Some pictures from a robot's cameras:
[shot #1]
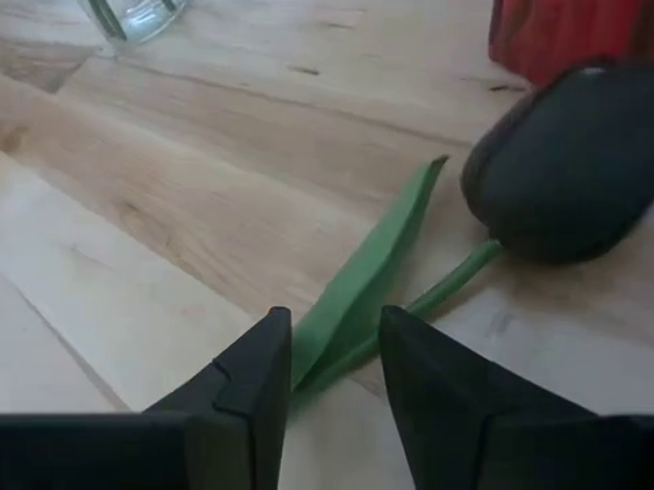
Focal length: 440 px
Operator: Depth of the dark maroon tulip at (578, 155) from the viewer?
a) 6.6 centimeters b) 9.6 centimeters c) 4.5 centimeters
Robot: b
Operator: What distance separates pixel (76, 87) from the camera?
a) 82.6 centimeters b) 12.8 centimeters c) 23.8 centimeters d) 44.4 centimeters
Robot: c
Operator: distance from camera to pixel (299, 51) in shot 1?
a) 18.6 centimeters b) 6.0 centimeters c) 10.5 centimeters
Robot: a
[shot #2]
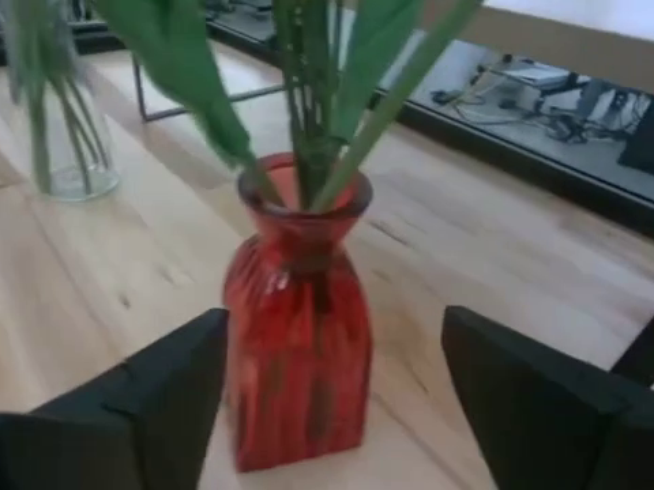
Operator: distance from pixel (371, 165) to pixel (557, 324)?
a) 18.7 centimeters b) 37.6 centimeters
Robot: a
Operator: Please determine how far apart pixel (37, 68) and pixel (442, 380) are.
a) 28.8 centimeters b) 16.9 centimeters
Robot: a
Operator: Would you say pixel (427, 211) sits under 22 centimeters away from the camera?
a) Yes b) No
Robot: b
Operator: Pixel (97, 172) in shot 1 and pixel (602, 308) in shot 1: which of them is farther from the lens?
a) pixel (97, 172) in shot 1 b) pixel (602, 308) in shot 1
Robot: a
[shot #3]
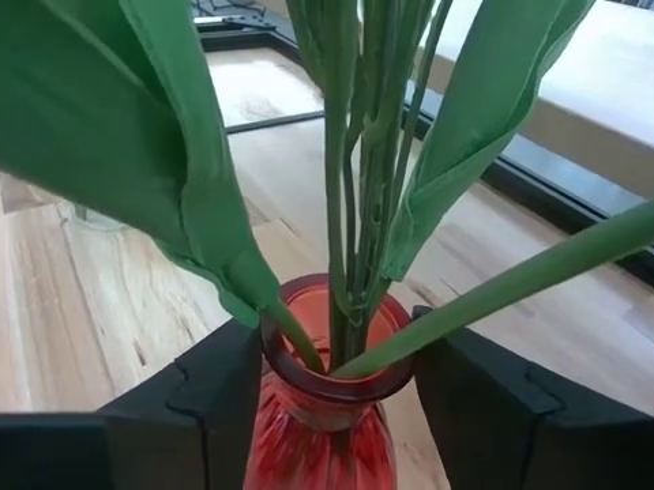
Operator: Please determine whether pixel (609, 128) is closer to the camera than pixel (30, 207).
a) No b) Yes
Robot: b
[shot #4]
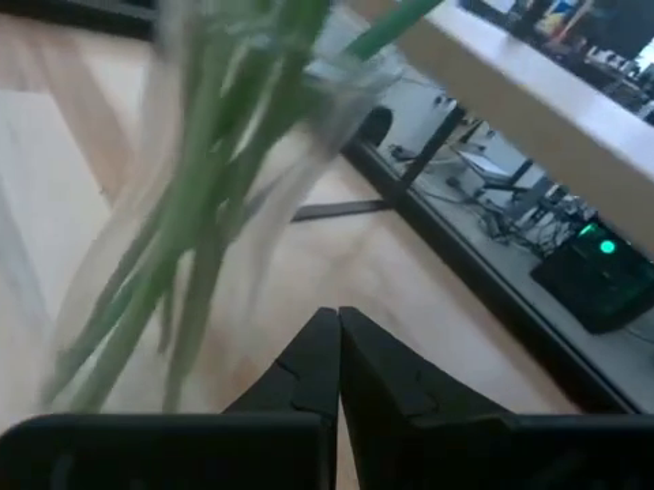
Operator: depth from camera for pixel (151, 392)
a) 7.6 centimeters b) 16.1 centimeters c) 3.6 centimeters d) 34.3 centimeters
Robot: b
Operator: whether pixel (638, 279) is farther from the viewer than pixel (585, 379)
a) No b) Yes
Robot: b
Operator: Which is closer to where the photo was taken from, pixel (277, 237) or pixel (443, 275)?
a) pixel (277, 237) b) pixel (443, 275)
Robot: a
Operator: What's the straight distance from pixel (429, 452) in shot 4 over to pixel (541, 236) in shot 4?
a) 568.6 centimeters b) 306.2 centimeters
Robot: b
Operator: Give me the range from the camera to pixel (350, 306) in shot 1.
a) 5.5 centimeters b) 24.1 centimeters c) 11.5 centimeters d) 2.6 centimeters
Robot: c
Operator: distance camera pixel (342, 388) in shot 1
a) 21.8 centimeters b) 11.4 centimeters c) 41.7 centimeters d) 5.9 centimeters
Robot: b
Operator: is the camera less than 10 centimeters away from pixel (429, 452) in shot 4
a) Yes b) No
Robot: a
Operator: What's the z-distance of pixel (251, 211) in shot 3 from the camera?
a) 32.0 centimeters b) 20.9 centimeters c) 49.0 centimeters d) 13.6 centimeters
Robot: a
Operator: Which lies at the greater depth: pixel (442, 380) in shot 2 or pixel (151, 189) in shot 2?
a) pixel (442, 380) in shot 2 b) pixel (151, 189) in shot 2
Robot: b
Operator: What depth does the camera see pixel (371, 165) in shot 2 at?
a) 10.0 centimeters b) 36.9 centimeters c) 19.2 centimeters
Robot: b
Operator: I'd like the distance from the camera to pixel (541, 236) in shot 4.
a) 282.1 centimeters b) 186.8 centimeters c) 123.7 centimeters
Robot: a
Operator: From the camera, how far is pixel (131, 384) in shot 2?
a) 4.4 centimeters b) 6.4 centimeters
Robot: b
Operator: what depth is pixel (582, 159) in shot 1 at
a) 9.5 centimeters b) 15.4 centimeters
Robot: a
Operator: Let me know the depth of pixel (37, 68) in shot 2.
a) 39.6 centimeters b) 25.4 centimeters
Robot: b
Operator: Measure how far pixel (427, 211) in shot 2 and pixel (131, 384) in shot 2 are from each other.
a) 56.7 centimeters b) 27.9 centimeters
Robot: b
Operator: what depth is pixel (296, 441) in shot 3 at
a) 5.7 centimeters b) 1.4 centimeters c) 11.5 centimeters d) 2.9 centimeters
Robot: c
